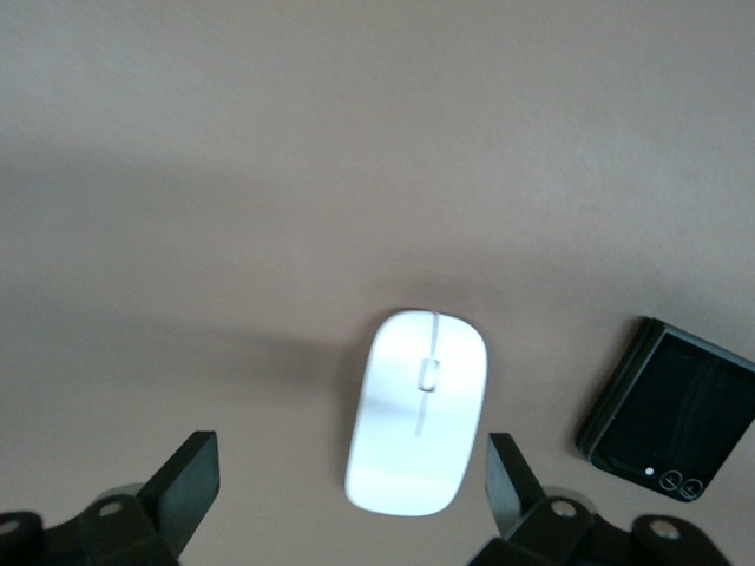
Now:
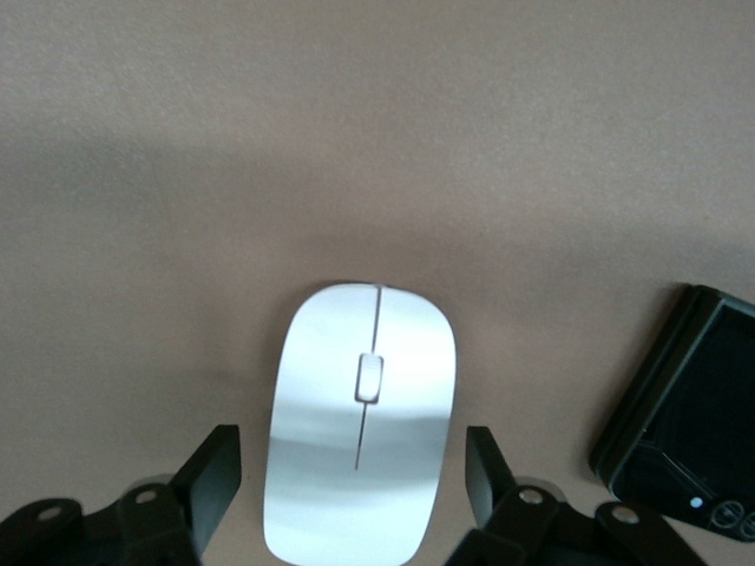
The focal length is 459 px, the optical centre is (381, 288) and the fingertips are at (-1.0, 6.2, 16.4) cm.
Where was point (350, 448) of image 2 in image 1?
[413, 420]
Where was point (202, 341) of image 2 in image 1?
[309, 344]
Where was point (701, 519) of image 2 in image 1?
[652, 483]
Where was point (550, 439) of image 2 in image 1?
[547, 424]
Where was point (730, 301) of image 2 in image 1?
[671, 330]
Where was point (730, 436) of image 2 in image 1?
[672, 424]
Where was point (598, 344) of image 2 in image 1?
[582, 357]
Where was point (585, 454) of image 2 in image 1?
[572, 436]
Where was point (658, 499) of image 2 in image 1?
[623, 468]
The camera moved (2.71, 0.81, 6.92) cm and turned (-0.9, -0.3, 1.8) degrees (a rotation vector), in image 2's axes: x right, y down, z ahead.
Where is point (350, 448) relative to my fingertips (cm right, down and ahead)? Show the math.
In image 1: (413, 420)
Lens distortion: small
Without the rotation = (413, 420) rotated by (0.9, 0.3, -1.8) degrees = (419, 411)
Shift in x = 419 - 350 = 69 px
Pixels from centre = 419 - 381 = 38 px
Depth = (focal length × move right - pixels from centre × move ahead) / shift = (459 × 2.71 - 38 × 6.92) / 69 = (1243.89 - 262.96) / 69 = 980.93 / 69 = 14.2 cm
Right of the camera = (x - centre x) × depth / focal length = (350 - 381) × 14.2 / 459 = -1.0 cm
Down from the camera = (y - centre y) × depth / focal length = (448 - 288) × 14.2 / 459 = 4.9 cm
From the fingertips = (right, down, depth) - fingertips = (-1.0, 4.9, 14.2) - (-1.0, 6.2, 16.4) = (0.0, -1.3, -2.2) cm
Between the fingers? maybe
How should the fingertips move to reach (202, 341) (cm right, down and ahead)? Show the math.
In image 1: (309, 344)
Lens distortion: small
Without the rotation = (309, 344) rotated by (0.9, 0.3, -1.8) degrees = (313, 339)
Shift in x = 313 - 202 = 111 px
Pixels from centre = 313 - 381 = -68 px
Depth = (focal length × move right - pixels from centre × move ahead) / shift = (459 × 2.71 - (-68) × 6.92) / 111 = (1243.89 - (-470.56)) / 111 = 1714.45 / 111 = 15.4 cm
Right of the camera = (x - centre x) × depth / focal length = (202 - 381) × 15.4 / 459 = -6.0 cm
Down from the camera = (y - centre y) × depth / focal length = (341 - 288) × 15.4 / 459 = 1.8 cm
From the fingertips = (right, down, depth) - fingertips = (-6.0, 1.8, 15.4) - (-1.0, 6.2, 16.4) = (-5.0, -4.4, -1.0) cm
Between the fingers? no
